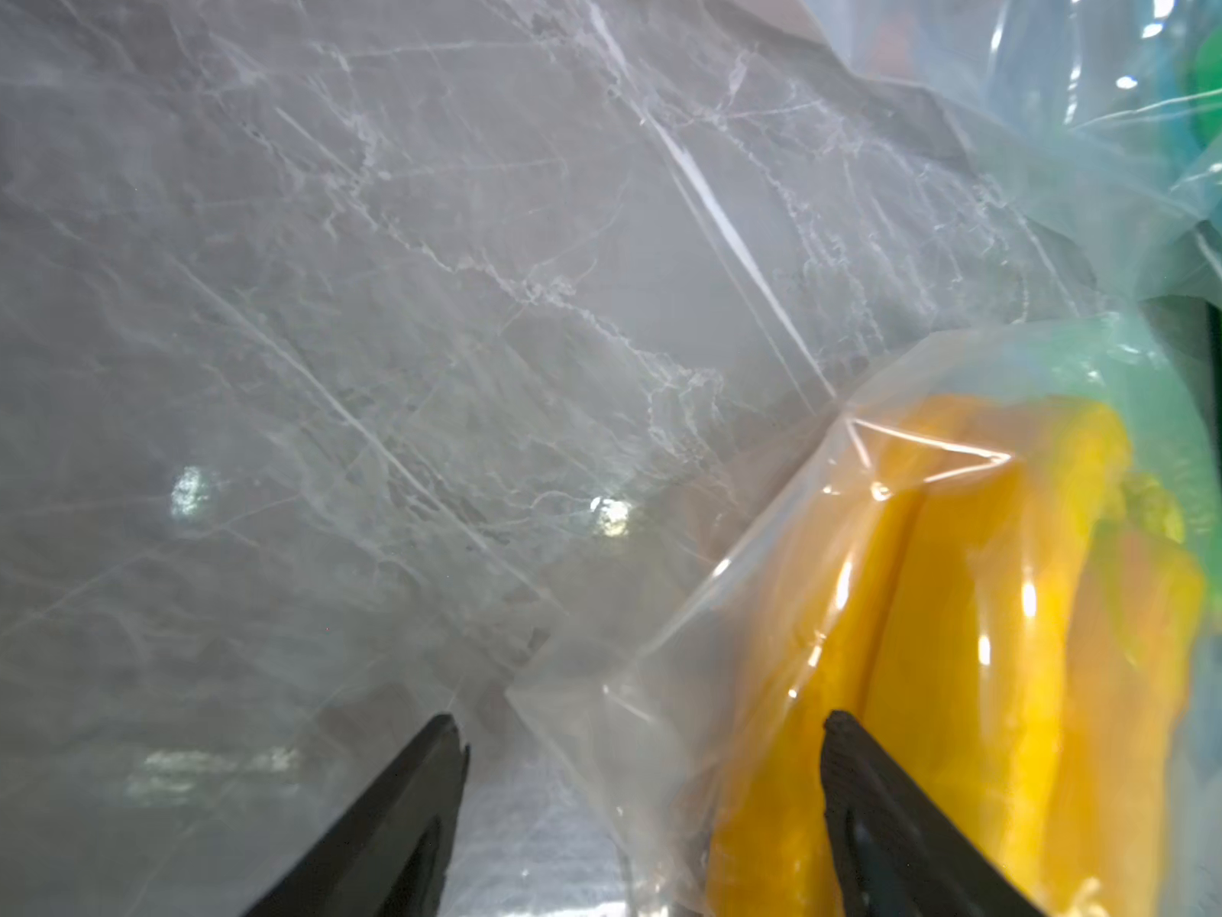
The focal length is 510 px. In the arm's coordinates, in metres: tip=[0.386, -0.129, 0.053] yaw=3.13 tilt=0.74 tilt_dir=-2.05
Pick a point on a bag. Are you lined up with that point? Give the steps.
Bag: at (602, 698)
Going straight down, the gripper lands at: (589, 688)
Error right in the picture ≈ 0.003 m
Error up in the picture ≈ -0.002 m
Picture right, in the arm's axes = (cos(yaw), sin(yaw)) = (cos(3.13), sin(3.13)) = (-1.000, 0.012)
Picture up, in the arm's axes = (-sin(yaw), cos(yaw)) = (-0.012, -1.000)
Move = error right × picture right + error up × picture up = 0.003 × (-1.000, 0.012) + (-0.002) × (-0.012, -1.000) = (-0.003, 0.002) m
Goal = tip + move = (0.386, -0.129) + (-0.003, 0.002) = (0.383, -0.127) m
Length of the move = √((-0.003)² + 0.002²) = 0.004 m
Lined up (within 0.02 m)? 0.004 < 0.02, so yes
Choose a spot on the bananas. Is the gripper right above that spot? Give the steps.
Bananas: at (959, 635)
Going straight down, the gripper lands at: (589, 688)
Error right in the picture ≈ 0.068 m
Error up in the picture ≈ 0.015 m
Picture right, in the arm's axes = (cos(yaw), sin(yaw)) = (cos(3.13), sin(3.13)) = (-1.000, 0.012)
Picture up, in the arm's axes = (-sin(yaw), cos(yaw)) = (-0.012, -1.000)
Move = error right × picture right + error up × picture up = 0.068 × (-1.000, 0.012) + 0.015 × (-0.012, -1.000) = (-0.068, -0.014) m
Goal = tip + move = (0.386, -0.129) + (-0.068, -0.014) = (0.318, -0.143) m
Length of the move = √((-0.068)² + (-0.014)²) = 0.069 m
Lined up (within 0.02 m)? 0.069 ≥ 0.02, so no
